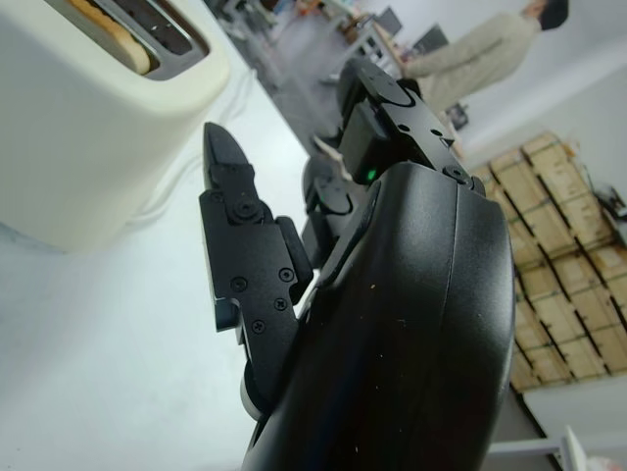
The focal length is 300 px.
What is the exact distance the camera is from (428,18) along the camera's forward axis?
257.8 centimetres

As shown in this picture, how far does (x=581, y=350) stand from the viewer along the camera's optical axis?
2.038m

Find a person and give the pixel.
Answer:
[470,59]

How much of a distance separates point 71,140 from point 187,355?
0.175 metres

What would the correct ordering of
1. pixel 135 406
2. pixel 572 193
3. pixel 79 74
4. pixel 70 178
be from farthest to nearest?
1. pixel 572 193
2. pixel 135 406
3. pixel 70 178
4. pixel 79 74

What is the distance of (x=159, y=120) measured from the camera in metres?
0.137

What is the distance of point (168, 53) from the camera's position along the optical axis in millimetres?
151

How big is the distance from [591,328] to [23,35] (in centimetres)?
289.0

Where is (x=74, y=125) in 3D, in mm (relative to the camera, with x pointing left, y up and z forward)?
(102, 47, 130)

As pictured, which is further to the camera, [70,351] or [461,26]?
[461,26]

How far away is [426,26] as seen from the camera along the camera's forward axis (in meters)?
2.607

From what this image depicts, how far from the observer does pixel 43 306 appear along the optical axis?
18.3 cm

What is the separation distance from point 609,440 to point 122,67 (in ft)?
11.034

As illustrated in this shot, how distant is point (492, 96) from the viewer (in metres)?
2.567

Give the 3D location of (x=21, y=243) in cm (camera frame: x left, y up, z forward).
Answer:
(18.3, -0.8, 18.7)

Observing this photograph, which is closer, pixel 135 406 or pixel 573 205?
pixel 135 406

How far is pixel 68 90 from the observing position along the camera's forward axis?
0.119 metres

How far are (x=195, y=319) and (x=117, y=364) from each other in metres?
0.065
